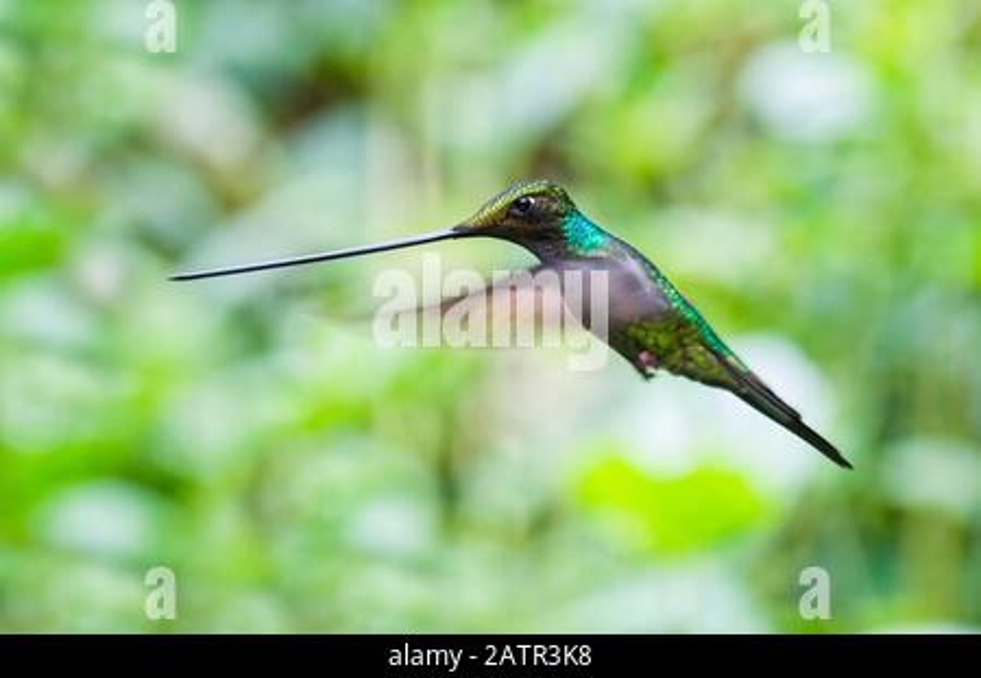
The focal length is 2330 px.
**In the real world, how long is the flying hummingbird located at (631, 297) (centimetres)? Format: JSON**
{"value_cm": 21.8}

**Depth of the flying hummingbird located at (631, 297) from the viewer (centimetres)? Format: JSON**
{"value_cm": 72.0}

